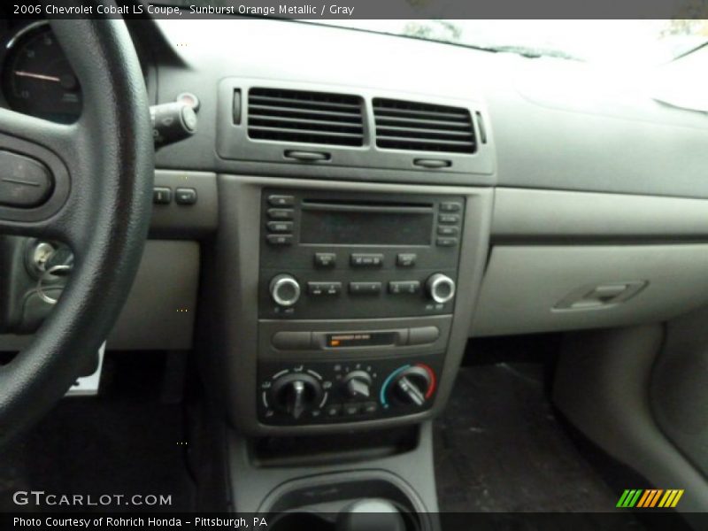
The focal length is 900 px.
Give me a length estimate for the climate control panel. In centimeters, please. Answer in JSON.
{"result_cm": 19.7}
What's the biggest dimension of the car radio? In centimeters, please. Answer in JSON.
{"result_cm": 20.6}
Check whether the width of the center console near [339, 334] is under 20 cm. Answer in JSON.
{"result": false}
